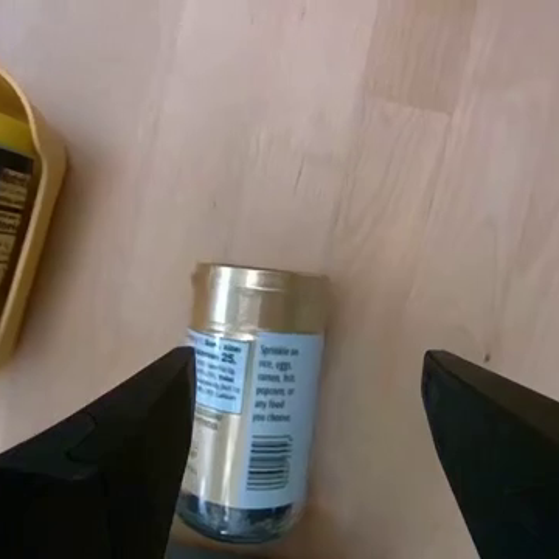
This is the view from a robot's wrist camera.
how much further does the gripper need to advance to be level with the spice jar at x=255, y=395
(Unit: cm) Return JSON.

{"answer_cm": 7.6}

Verify: TCP axis passes within 3 centimetres of the spice jar at x=255, y=395. Return JSON.

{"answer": false}

